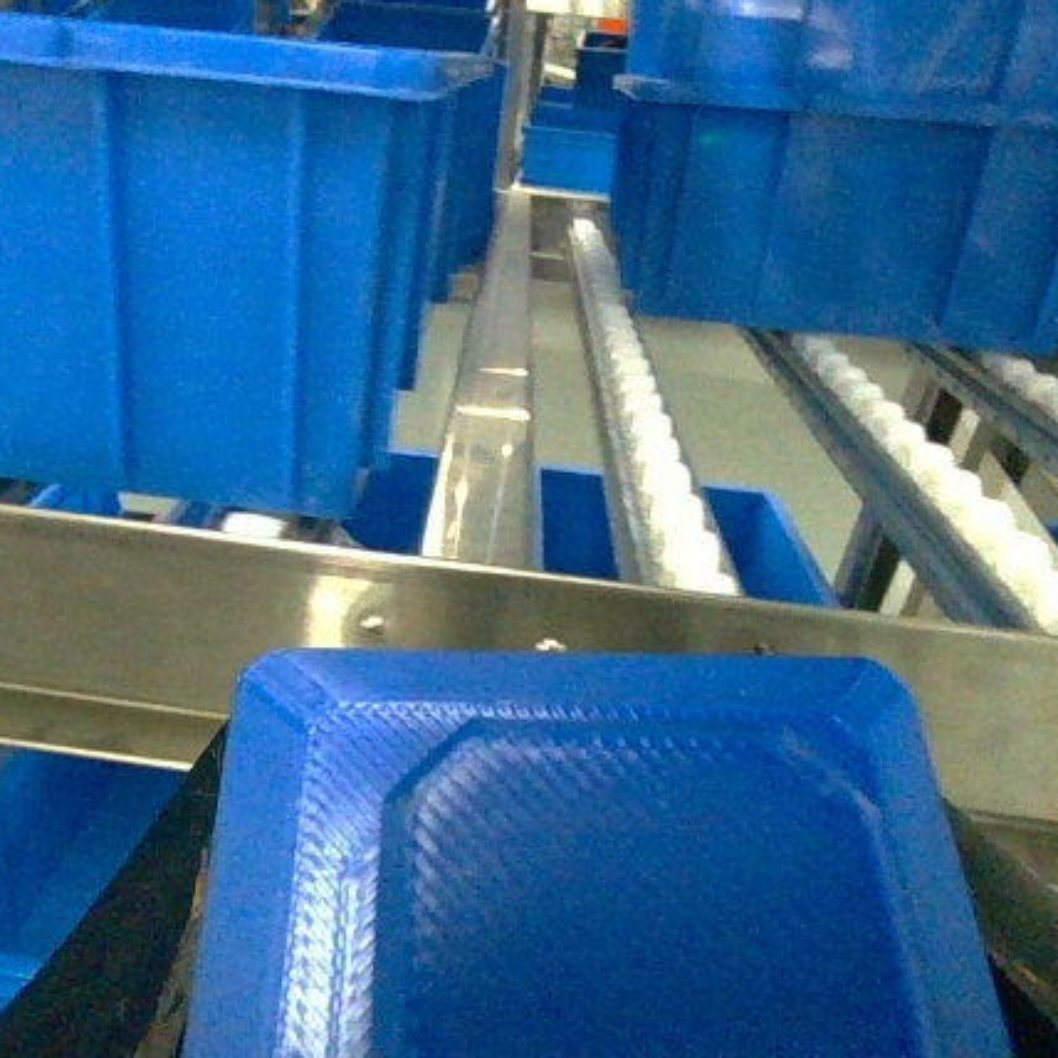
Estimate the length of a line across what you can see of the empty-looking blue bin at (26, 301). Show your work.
Physical size ≈ 17.1 cm
Edges: (10, 475), (54, 17)
Apparent size = sqrt((54 - 10)^2 + (475 - 17)^2) = 460 px
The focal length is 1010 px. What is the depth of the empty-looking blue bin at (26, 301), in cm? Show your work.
Depth = focal length * physical size / apparent size = 1010 * 17.1 / 460 = 37.5 cm
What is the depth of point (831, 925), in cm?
6.1
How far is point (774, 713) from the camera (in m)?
0.07
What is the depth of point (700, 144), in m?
0.71
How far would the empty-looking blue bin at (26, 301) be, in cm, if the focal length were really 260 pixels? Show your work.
Depth = focal length * physical size / apparent size = 260 * 17.1 / 460 = 9.7 cm
